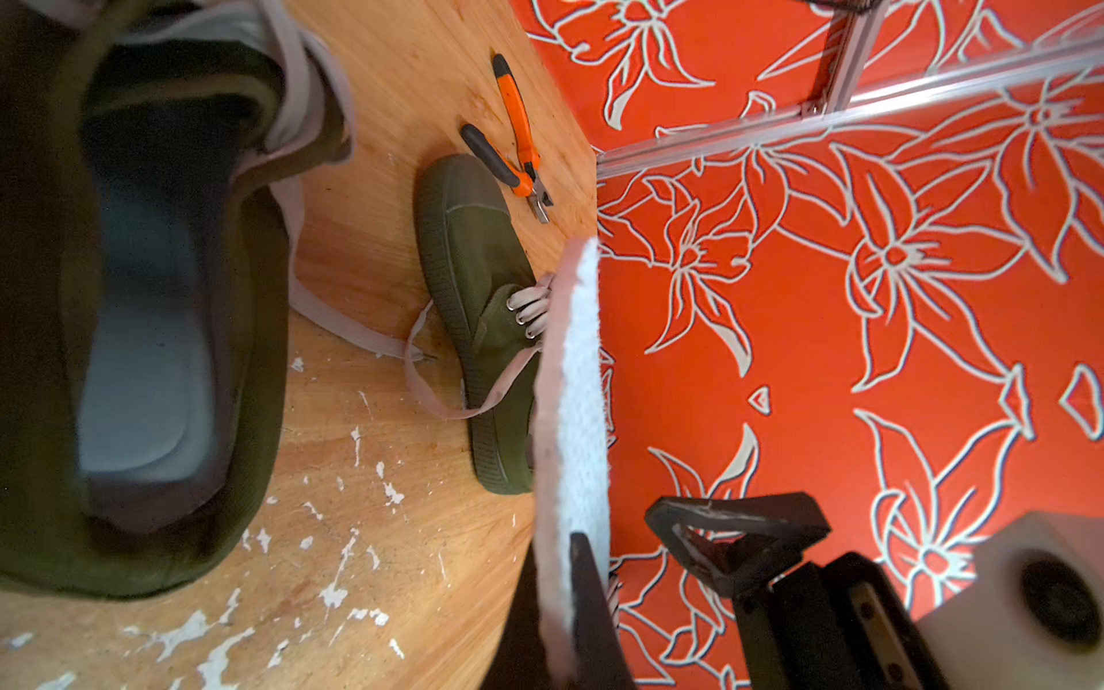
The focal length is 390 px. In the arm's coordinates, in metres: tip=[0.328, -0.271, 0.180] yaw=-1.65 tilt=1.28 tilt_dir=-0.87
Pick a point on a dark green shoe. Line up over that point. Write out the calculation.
Dark green shoe: pixel (489, 295)
Where the gripper would land: (188, 514)
Error right in the picture ≈ 0.123 m
Error up in the picture ≈ 0.123 m
Picture right, in the arm's axes = (cos(yaw), sin(yaw)) = (cos(-1.65), sin(-1.65)) = (-0.079, -0.997)
Picture up, in the arm's axes = (-sin(yaw), cos(yaw)) = (0.997, -0.079)
Move = error right × picture right + error up × picture up = 0.123 × (-0.079, -0.997) + 0.123 × (0.997, -0.079) = (0.113, -0.132) m
Goal = tip + move = (0.328, -0.271) + (0.113, -0.132) = (0.441, -0.403) m
Length of the move = √(0.113² + (-0.132)²) = 0.174 m
Lined up already (within 0.02 m)? 0.174 ≥ 0.02, so no
